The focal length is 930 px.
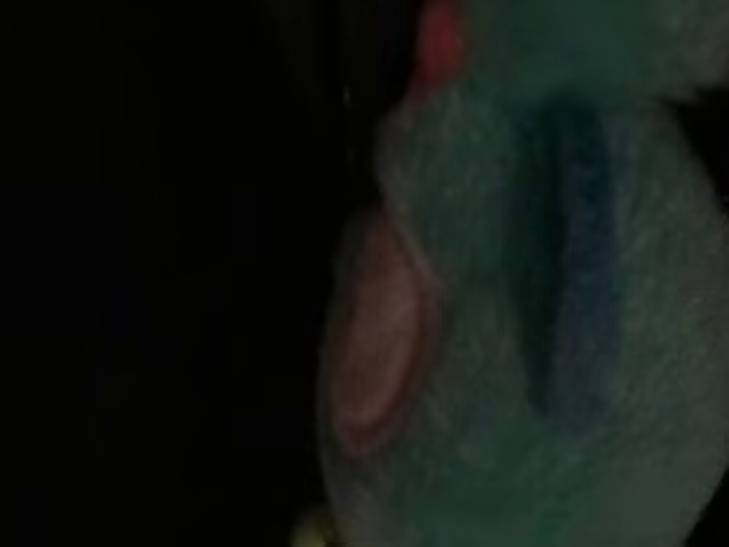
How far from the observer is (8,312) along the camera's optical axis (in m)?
0.704

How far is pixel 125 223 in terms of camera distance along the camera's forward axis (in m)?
0.694

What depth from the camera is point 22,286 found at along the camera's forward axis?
0.702 metres

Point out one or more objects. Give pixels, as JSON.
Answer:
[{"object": "fluffy teal plush keychain", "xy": [531, 255]}]

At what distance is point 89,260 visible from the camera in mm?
699

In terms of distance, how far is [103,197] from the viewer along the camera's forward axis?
27.26 inches

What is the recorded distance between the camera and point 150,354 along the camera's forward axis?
70.8 cm

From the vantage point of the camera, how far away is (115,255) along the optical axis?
69.8 cm

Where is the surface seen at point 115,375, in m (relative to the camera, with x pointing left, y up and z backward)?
(0.189, -0.079, -0.710)

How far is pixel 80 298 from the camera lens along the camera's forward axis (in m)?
0.702
